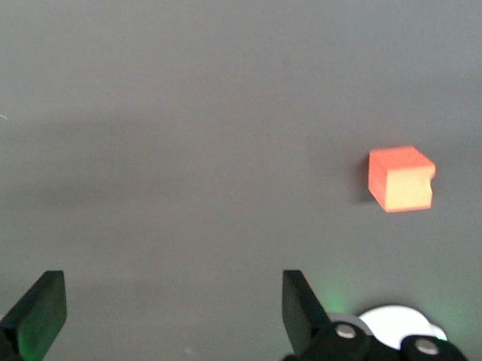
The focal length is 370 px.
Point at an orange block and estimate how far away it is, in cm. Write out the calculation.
Location: (401, 172)
Edges: (401, 146), (401, 211)
Span in the image = 211 − 146 = 65 px
Real span ≈ 9.1 cm
Depth = focal length × real span ÷ span in the image = 370 × 9.1 ÷ 65 = 51.8 cm
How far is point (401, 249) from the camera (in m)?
0.596
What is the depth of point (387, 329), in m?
0.596
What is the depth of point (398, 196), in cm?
49.2
